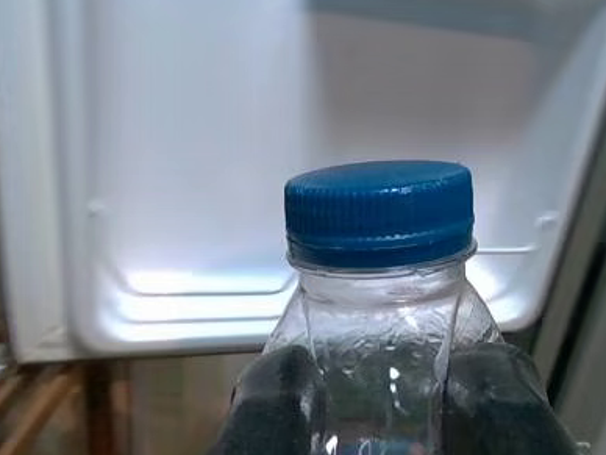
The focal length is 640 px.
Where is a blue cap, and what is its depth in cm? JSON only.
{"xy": [378, 213], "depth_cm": 8.4}
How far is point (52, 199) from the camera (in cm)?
34.9
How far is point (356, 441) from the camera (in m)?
0.096
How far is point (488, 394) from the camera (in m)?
0.077
